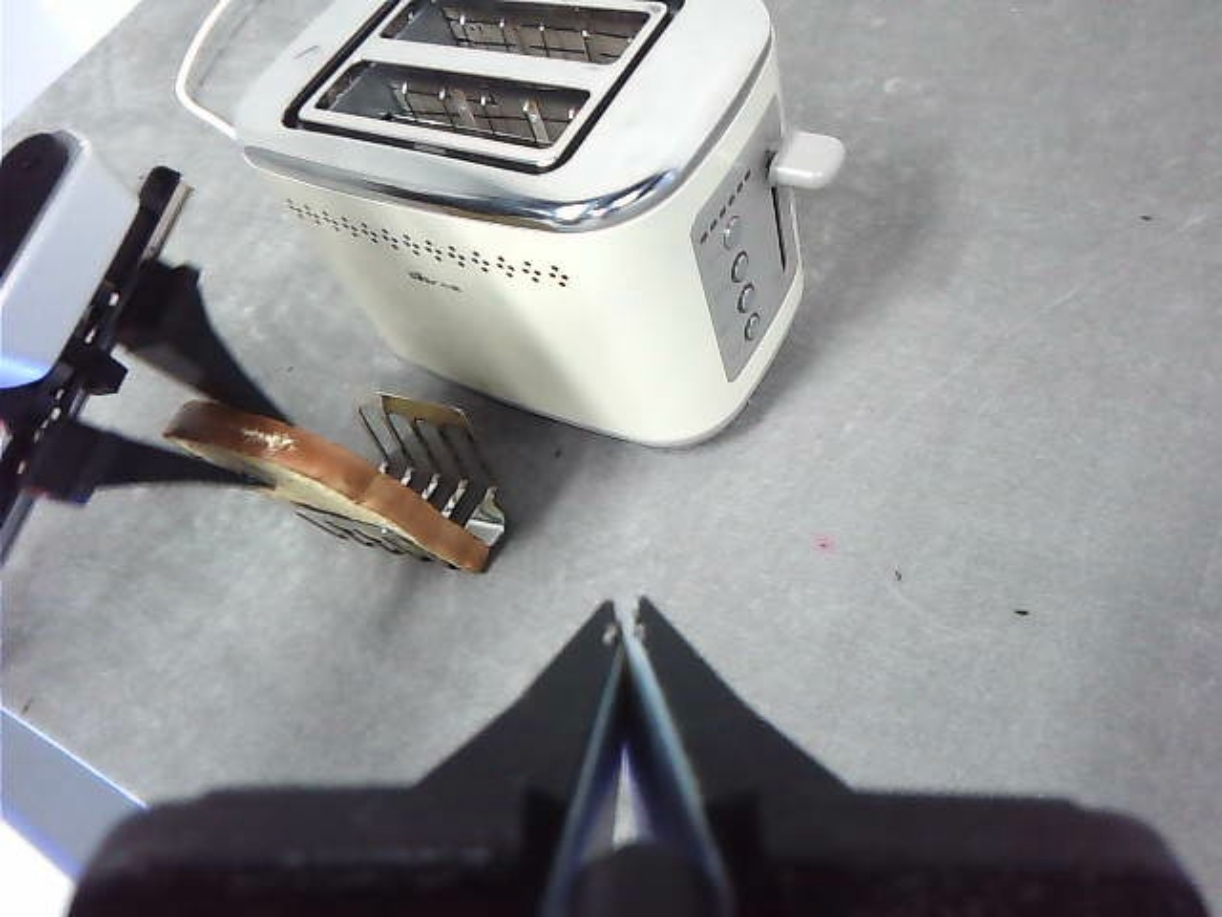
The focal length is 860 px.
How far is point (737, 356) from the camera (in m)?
0.421
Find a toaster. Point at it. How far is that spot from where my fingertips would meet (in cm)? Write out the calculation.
Where the fingertips would meet: pixel (633, 662), depth ≈ 12.3 cm
Toaster: pixel (545, 190), depth ≈ 32.8 cm
Forward = object depth - fingertip depth = 32.8 - 12.3 = 20.5 cm
Right of the fingertips ≈ -3.2 cm
Down from the fingertips ≈ -13.1 cm
Distance = √(forward² + right² + down²) = √(20.5² + (-3.2)² + (-13.1)²) = 24.5 cm
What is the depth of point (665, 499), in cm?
45.5
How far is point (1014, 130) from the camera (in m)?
0.532
